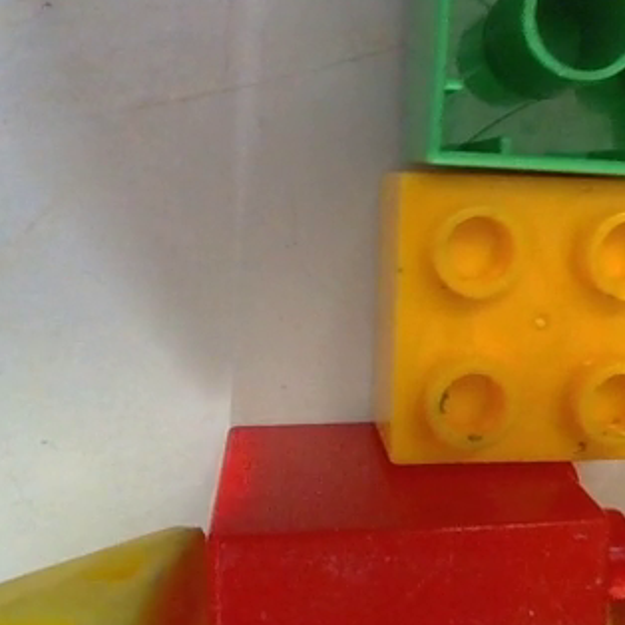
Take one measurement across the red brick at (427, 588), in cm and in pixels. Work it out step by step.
Real size: about 3.8 cm
Edge pixels: (209, 588), (610, 588)
Size in the image = 610 - 209 = 401 px
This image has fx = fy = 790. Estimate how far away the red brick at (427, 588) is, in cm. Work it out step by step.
Distance = focal length * real size / size in the image = 790 * 3.8 / 401 = 7.5 cm
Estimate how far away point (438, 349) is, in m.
0.082
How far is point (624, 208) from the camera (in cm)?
8.3
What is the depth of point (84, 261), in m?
0.095
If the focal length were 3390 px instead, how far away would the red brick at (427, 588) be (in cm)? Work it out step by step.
Distance = focal length * real size / size in the image = 3390 * 3.8 / 401 = 32.1 cm
